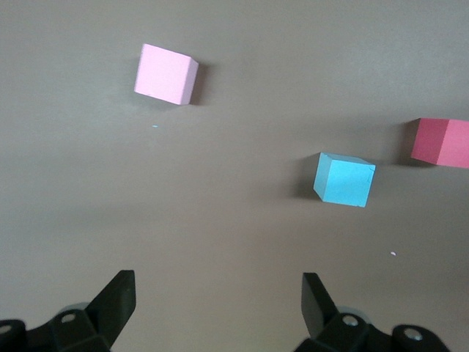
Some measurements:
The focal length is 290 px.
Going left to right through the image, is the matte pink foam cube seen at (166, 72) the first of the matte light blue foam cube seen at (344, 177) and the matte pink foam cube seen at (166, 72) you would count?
yes
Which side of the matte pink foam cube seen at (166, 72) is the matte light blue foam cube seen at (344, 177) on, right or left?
right
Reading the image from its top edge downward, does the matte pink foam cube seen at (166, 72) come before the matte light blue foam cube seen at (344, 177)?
yes
